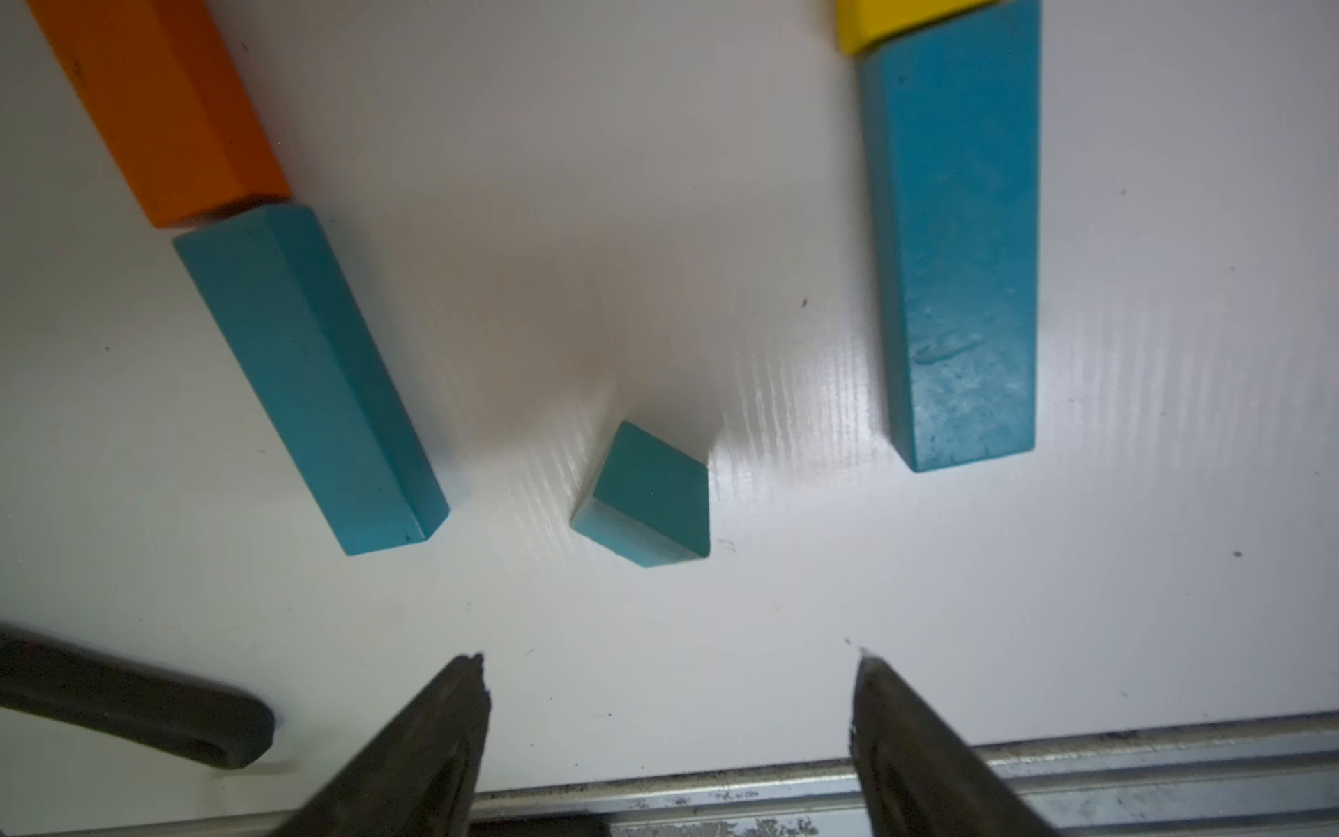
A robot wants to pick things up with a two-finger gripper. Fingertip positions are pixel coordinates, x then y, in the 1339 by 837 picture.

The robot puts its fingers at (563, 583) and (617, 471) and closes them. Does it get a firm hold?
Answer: No

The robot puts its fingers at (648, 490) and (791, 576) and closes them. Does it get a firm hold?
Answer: No

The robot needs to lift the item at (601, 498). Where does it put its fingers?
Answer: [[571, 430], [727, 515]]

